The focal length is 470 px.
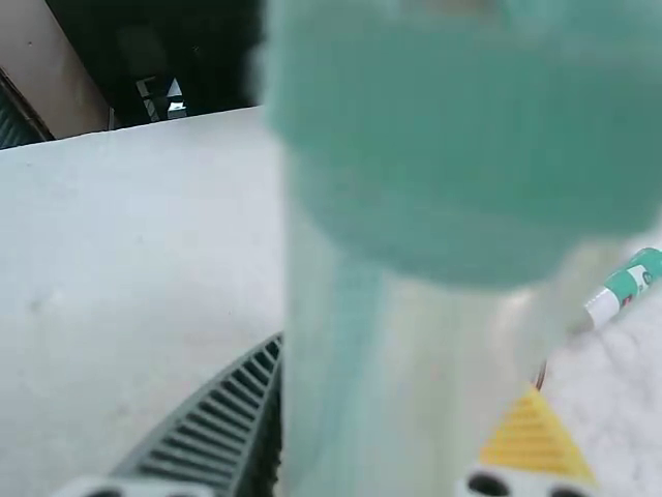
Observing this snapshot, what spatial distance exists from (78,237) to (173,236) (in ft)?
0.238

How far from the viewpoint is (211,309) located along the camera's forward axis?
291 millimetres

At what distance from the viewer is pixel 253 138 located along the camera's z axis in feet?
1.384

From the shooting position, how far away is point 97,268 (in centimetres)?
32.3

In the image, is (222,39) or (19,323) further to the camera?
(222,39)

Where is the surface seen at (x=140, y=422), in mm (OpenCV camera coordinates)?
(-99, 90, 243)

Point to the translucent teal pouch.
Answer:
(455, 155)

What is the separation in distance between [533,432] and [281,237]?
0.827ft

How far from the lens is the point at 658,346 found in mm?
249

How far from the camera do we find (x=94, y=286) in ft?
1.024

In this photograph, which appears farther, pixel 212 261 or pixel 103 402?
pixel 212 261

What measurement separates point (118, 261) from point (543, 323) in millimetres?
272

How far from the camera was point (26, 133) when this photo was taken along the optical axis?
3.018 feet

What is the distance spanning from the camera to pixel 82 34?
1.242 meters

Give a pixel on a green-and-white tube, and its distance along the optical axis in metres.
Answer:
(626, 285), 0.259 metres

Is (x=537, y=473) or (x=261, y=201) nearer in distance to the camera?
(x=537, y=473)

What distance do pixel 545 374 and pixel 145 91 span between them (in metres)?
1.582

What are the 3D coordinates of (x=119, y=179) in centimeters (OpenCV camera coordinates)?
(-17.8, -5.8, 39.3)

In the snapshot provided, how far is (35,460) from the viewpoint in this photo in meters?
0.233
